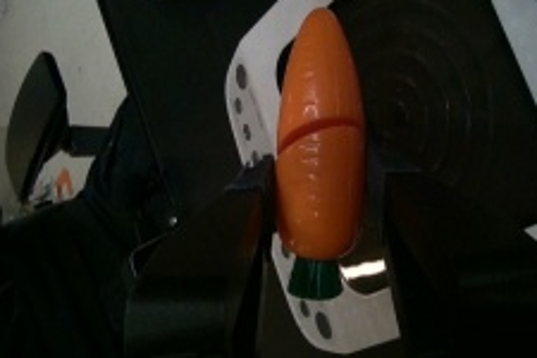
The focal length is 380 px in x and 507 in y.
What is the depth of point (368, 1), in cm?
19.7
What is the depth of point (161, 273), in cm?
7.5
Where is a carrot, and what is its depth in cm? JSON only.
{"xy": [321, 130], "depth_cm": 13.3}
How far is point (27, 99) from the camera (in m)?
0.581
